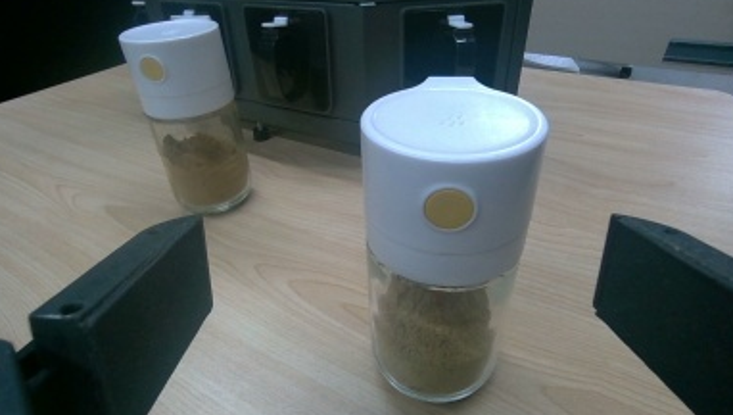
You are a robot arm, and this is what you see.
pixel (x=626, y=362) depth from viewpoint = 20 cm.
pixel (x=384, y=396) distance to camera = 19 cm.
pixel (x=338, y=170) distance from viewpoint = 37 cm.
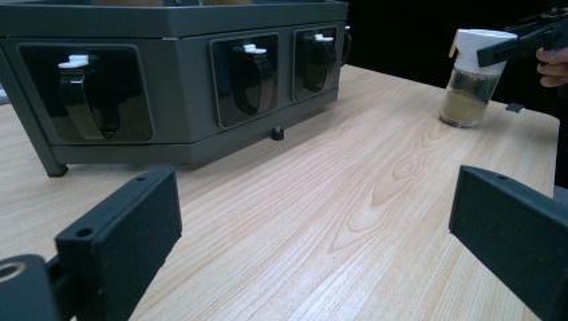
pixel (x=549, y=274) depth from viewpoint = 7 cm.
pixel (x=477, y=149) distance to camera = 37 cm.
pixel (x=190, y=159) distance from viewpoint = 28 cm.
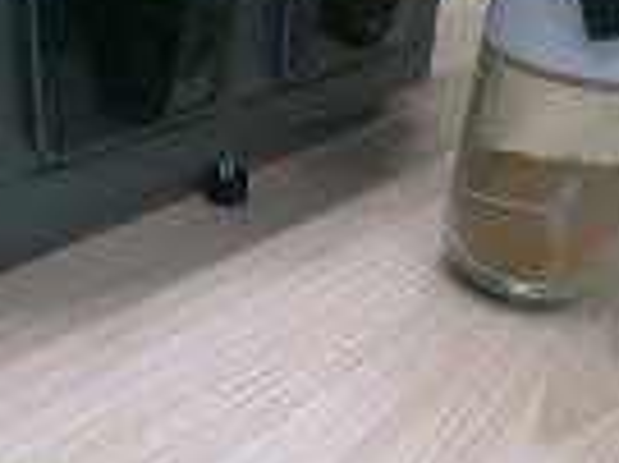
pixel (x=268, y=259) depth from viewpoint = 33 cm.
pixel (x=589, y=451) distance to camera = 26 cm.
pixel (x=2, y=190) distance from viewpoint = 28 cm.
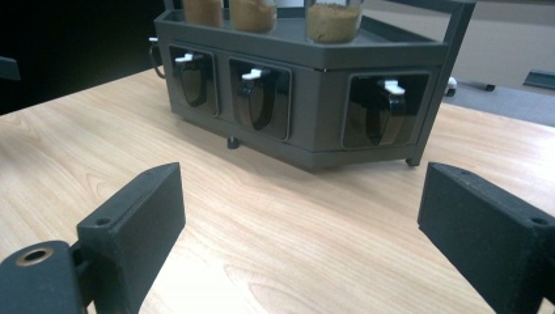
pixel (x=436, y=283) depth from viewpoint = 23 cm.
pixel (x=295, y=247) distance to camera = 26 cm.
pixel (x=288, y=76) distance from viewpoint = 28 cm.
